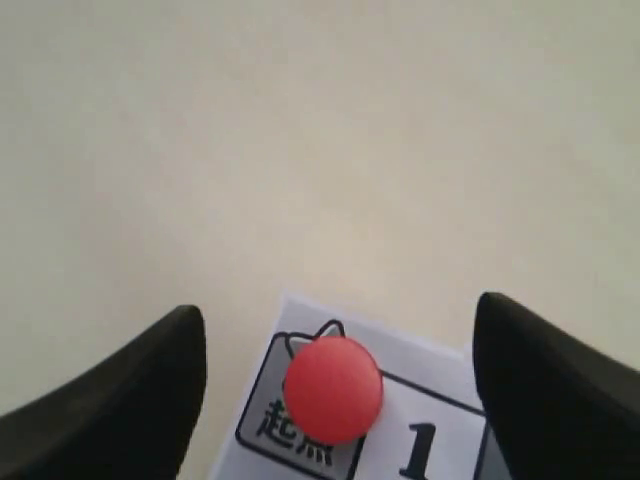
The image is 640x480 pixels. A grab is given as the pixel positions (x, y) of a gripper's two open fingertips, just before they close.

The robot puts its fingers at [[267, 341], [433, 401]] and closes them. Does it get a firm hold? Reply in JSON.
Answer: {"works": true}

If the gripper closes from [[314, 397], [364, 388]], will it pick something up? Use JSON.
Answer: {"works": false, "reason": "too_narrow"}

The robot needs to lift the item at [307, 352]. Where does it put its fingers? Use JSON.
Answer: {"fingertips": [[296, 457], [378, 332]]}

